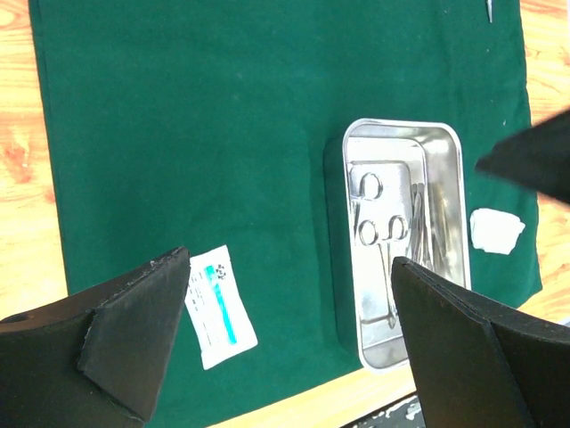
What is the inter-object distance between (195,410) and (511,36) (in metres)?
0.618

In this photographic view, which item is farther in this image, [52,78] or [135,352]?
[52,78]

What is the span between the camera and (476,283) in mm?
451

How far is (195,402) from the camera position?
11.12 inches

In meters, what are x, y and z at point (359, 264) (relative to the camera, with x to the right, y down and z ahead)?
(0.072, 0.049, 0.364)

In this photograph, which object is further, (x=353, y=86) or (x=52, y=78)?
(x=353, y=86)

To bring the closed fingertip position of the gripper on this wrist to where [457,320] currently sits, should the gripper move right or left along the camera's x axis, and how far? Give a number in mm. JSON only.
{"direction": "right", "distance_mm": 44}

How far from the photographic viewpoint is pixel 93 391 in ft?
0.257

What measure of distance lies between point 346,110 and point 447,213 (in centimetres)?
16.8

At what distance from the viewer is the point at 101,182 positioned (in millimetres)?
256

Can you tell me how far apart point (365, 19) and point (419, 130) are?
0.136m

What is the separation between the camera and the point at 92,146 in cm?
25.3

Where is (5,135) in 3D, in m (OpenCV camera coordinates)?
(-0.192, -0.055, 0.232)

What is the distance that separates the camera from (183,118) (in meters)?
0.284

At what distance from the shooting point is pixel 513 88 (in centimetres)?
49.7

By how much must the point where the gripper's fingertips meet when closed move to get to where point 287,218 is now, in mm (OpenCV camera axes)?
(-2, -18, 178)

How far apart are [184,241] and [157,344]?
0.175 metres

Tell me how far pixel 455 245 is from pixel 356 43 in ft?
0.819

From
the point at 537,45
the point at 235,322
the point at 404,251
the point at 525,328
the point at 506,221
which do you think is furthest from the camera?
the point at 537,45

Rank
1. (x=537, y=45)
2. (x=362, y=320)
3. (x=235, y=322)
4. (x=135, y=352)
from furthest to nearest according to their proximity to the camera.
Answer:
1. (x=537, y=45)
2. (x=362, y=320)
3. (x=235, y=322)
4. (x=135, y=352)

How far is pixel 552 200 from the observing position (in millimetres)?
240

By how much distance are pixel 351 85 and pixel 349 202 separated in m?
0.139

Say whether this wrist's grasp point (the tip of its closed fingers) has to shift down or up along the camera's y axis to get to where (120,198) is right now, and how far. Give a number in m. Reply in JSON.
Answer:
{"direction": "up", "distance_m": 0.033}

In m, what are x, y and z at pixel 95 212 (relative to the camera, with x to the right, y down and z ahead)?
(-0.143, -0.003, 0.254)

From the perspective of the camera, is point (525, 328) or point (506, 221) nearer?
point (525, 328)

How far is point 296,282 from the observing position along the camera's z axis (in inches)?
12.99

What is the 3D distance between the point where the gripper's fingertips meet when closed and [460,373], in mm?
79
